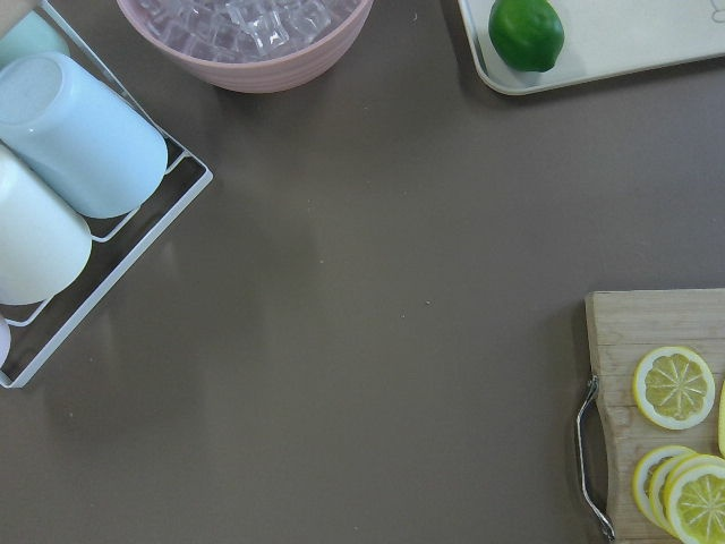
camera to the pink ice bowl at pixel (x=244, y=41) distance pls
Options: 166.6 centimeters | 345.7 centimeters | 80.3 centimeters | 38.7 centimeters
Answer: 38.7 centimeters
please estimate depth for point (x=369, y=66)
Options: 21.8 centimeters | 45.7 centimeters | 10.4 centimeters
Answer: 45.7 centimeters
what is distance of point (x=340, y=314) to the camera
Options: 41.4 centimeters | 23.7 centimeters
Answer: 41.4 centimeters
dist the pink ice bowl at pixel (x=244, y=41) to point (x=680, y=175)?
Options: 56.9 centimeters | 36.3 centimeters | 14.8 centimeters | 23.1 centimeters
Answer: 36.3 centimeters
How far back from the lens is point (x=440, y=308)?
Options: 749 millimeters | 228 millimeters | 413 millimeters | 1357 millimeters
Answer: 413 millimeters
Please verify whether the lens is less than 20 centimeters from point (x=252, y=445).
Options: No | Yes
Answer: No
